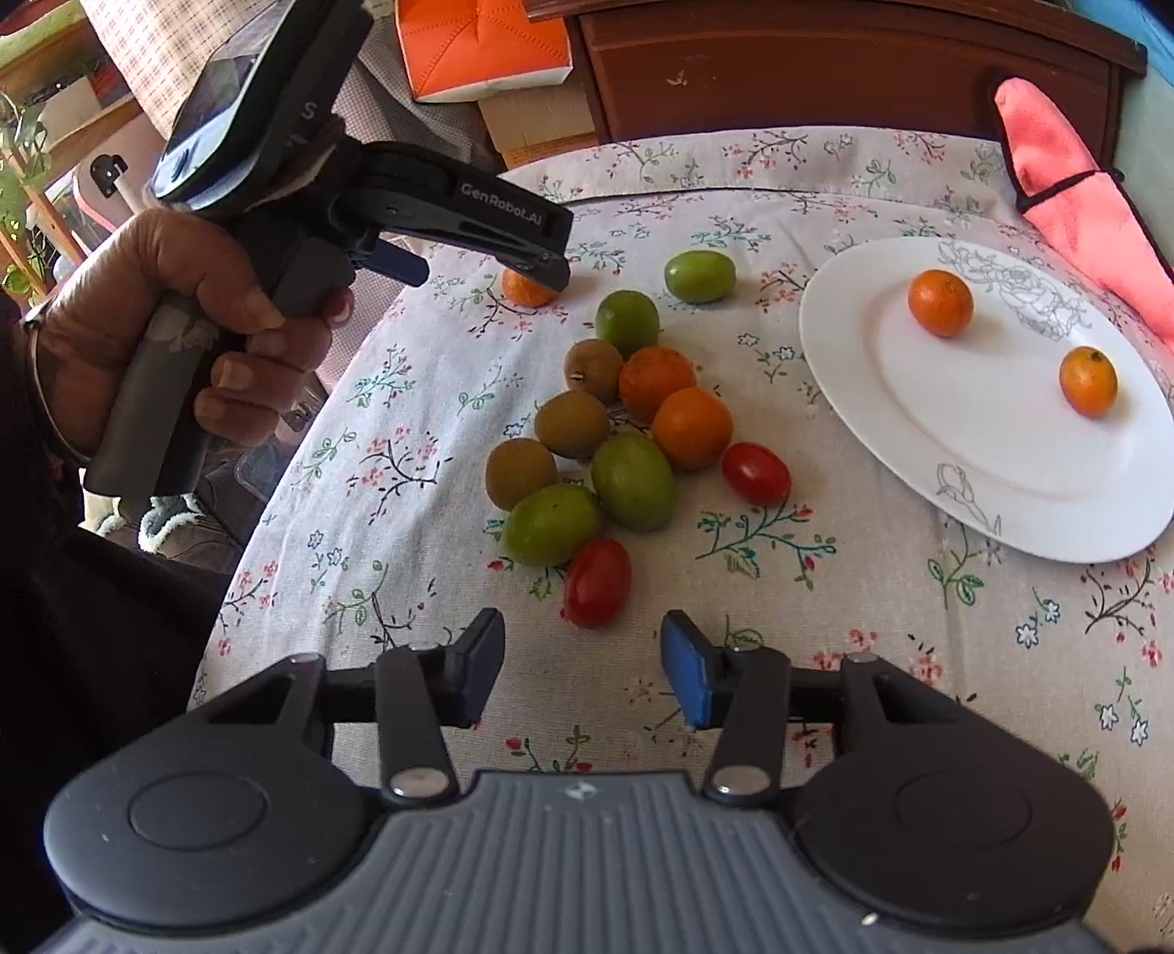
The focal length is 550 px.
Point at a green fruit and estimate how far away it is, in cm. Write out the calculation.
Location: (629, 468)
Edge pixels: (612, 437), (657, 527)
Span in the image = √((657 - 612)² + (527 - 437)²) = 101 px
Physical span ≈ 3.6 cm
Distance from the camera = focal length × physical span / span in the image = 550 × 3.6 / 101 = 19.6 cm
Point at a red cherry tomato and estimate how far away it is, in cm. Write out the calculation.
Location: (601, 568)
Edge pixels: (595, 628), (601, 538)
Span in the image = √((601 - 595)² + (628 - 538)²) = 90 px
Physical span ≈ 3.0 cm
Distance from the camera = focal length × physical span / span in the image = 550 × 3.0 / 90 = 18.3 cm
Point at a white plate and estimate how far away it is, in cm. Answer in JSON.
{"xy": [972, 419], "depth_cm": 18.4}
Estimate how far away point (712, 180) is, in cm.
34.7
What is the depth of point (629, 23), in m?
0.291
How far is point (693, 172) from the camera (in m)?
0.348
